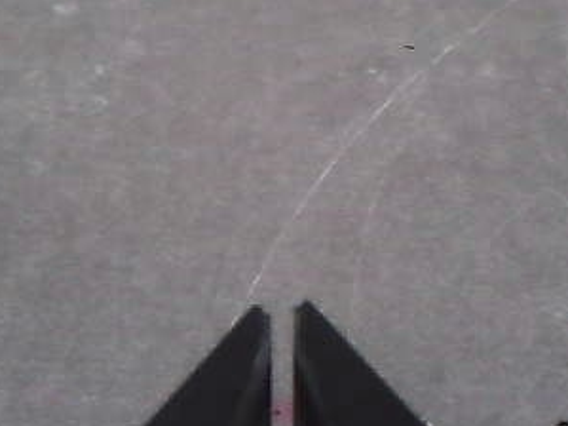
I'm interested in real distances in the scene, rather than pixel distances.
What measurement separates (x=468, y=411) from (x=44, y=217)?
161mm

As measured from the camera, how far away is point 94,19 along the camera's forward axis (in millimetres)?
433

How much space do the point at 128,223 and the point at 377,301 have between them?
0.312 feet

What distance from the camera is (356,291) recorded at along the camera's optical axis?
30.8 centimetres

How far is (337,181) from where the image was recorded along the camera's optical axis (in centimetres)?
35.6

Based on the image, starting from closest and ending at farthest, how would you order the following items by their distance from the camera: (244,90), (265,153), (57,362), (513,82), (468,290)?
(57,362) < (468,290) < (265,153) < (244,90) < (513,82)

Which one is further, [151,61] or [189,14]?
[189,14]

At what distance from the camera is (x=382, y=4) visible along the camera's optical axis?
1.630ft

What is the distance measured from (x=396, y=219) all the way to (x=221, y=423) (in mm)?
257

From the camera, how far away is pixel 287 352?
0.282 m

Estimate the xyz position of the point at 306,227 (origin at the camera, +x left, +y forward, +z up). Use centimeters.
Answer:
(-0.9, 33.2, -0.5)

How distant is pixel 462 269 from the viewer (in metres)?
0.326

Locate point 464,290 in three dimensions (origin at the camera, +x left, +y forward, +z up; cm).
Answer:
(-6.6, 31.8, -2.8)

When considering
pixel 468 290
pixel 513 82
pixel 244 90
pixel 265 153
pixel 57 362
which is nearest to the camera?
pixel 57 362

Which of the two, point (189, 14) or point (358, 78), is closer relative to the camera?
point (358, 78)

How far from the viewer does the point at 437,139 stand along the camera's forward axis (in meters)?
0.392

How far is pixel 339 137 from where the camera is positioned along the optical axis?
382mm

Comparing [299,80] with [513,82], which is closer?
[299,80]

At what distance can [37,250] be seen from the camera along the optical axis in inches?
11.81

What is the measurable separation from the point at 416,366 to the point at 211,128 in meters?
0.145

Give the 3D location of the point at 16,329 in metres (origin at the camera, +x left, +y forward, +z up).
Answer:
(0.083, 0.272, -0.036)

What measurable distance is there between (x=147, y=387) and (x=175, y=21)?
240mm

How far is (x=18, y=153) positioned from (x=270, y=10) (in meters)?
0.189
